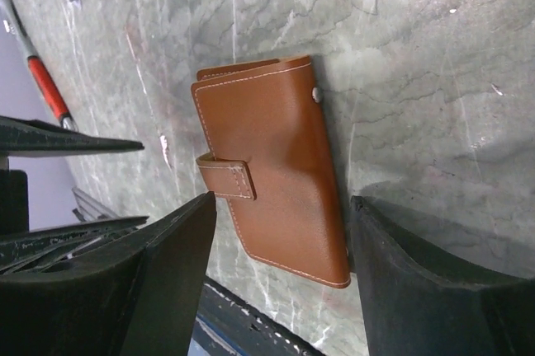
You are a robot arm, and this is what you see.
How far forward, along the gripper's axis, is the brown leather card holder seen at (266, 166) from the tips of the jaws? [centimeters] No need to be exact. 2 centimeters
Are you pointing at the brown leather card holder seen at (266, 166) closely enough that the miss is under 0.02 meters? yes
